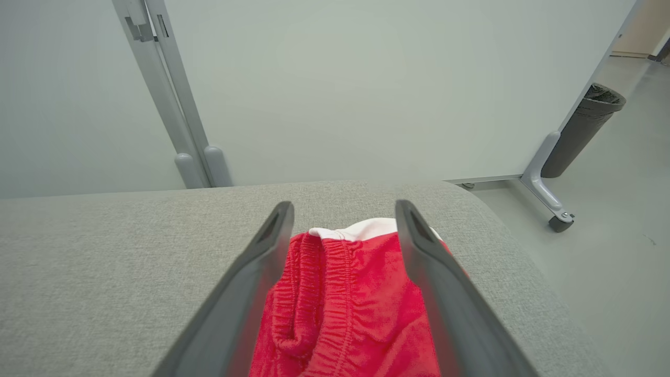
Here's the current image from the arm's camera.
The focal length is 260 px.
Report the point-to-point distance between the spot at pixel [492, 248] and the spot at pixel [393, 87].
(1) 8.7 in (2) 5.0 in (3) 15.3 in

(3) 15.3 in

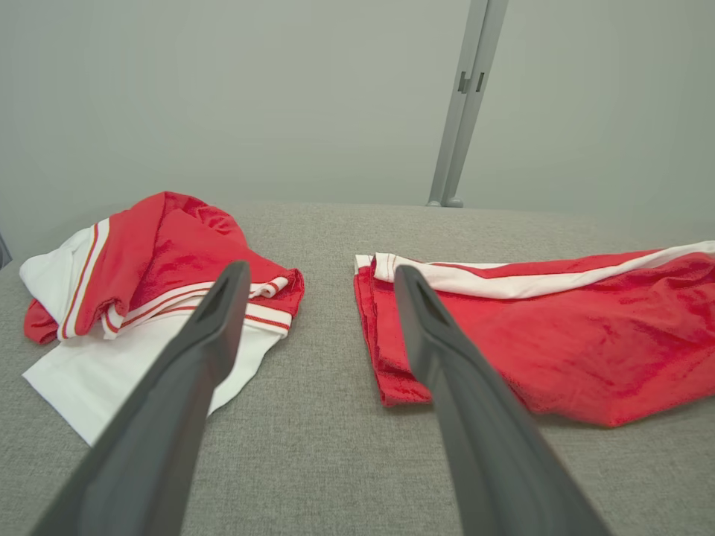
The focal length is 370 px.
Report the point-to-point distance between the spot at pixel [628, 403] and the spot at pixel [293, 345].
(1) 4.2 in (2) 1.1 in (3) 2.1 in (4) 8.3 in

(4) 8.3 in

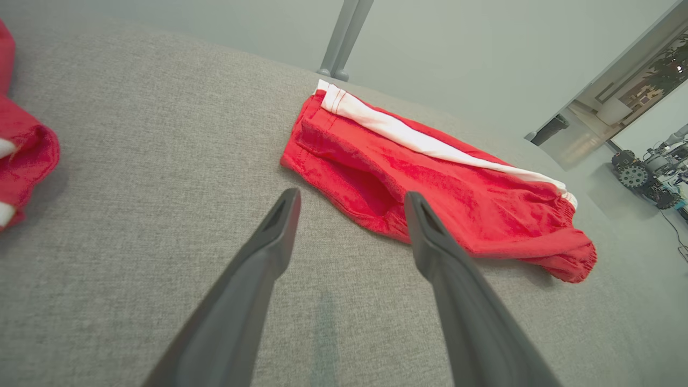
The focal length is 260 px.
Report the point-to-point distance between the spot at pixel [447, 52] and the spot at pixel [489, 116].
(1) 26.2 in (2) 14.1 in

(2) 14.1 in

